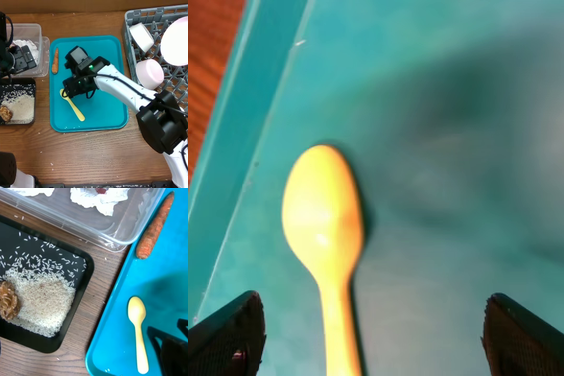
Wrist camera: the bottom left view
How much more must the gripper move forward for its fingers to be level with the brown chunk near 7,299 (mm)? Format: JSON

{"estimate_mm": 179}

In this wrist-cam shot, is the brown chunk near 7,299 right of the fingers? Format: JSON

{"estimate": false}

